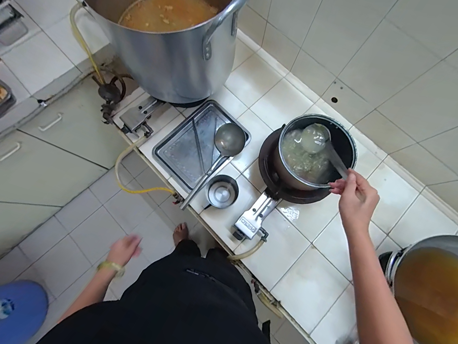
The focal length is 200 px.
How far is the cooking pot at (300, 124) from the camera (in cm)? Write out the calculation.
Endpoints: (273, 154), (356, 154)
Physical size ≈ 28.2 cm
Size in pixels = 356 - 273 = 83 px
Depth = focal length · physical size / size in pixels = 200 · 28.2 / 83 = 68.0 cm
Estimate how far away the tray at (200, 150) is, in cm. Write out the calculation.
Endpoints: (167, 173), (233, 117)
Physical size ≈ 37.9 cm
Size in pixels = √((233 - 167)² + (173 - 117)²) = 87 px
Depth = focal length · physical size / size in pixels = 200 · 37.9 / 87 = 87.1 cm
